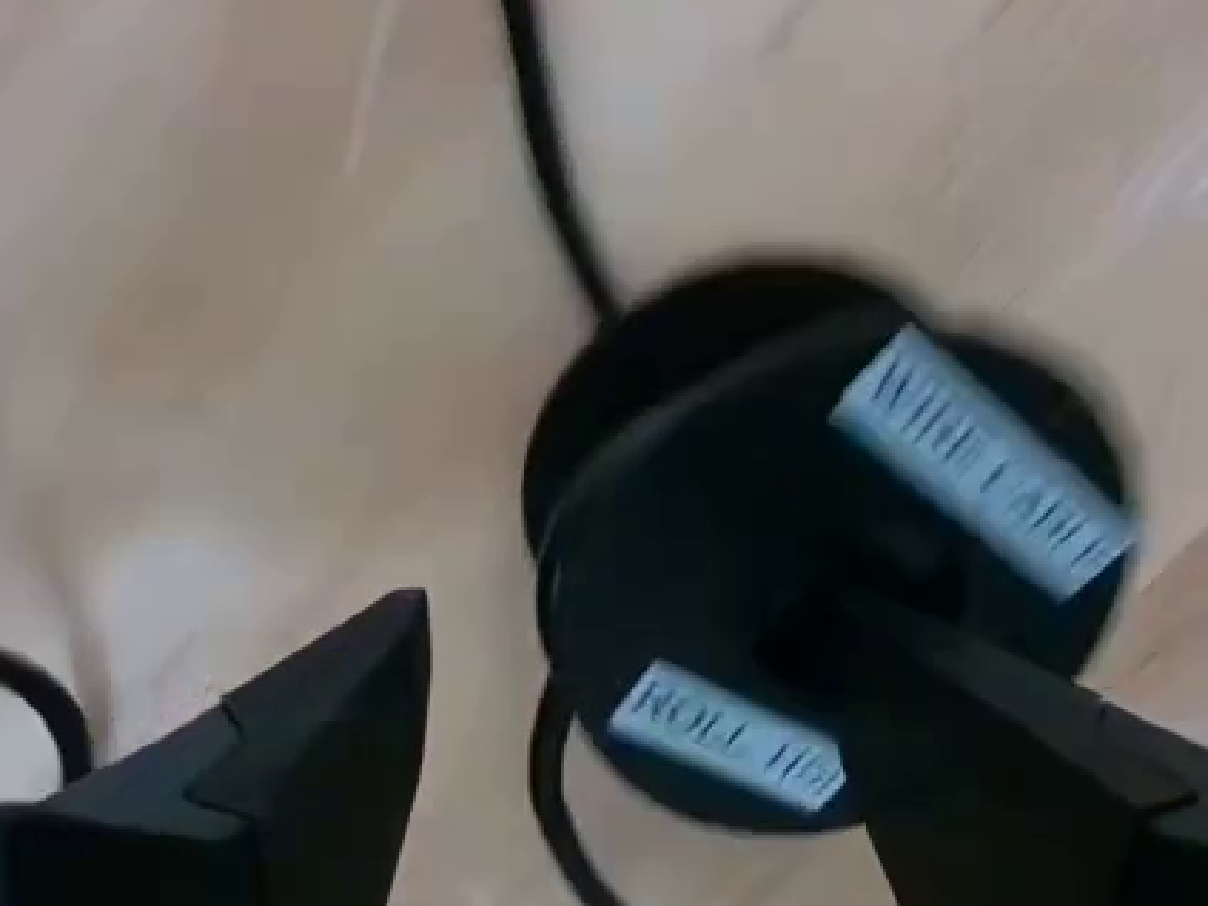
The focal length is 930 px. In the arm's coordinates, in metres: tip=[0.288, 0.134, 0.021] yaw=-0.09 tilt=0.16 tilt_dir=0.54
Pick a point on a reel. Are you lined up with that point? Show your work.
Reel: at (819, 616)
Where the gripper would land: (615, 627)
Offset right in the image: about 0.022 m
Offset up in the image: about 0.003 m
Image right, in the arm's axes = (cos(yaw), sin(yaw)) = (cos(-0.09), sin(-0.09)) = (0.996, -0.090)
Image up, in the arm's axes = (-sin(yaw), cos(yaw)) = (0.090, 0.996)
Move = offset right * image right + offset up * image up = 0.022 * (0.996, -0.090) + 0.003 * (0.090, 0.996) = (0.022, 0.001) m
New position = tip + move = (0.288, 0.134) + (0.022, 0.001) = (0.310, 0.135) m
Distance to move = sqrt(0.022^2 + 0.001^2) = 0.022 m
Lined up (within 0.02 m)? 0.022 >= 0.02, so no
